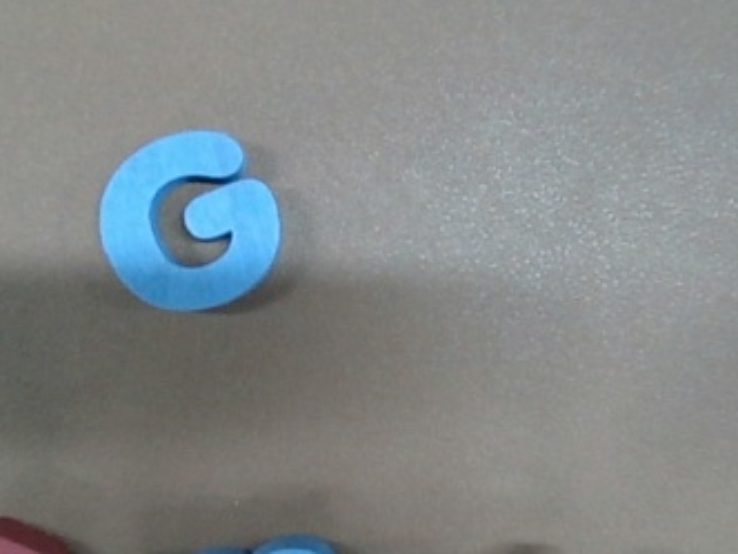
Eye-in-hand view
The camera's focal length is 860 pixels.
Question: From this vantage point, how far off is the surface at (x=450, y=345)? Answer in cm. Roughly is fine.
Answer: 16

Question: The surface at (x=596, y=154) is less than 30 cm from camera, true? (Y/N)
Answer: Y

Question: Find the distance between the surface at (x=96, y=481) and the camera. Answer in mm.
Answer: 160

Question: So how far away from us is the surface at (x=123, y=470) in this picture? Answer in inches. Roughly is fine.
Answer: 6

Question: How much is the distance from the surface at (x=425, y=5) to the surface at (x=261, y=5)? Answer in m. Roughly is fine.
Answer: 0.03

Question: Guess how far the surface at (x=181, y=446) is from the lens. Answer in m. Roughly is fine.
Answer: 0.16

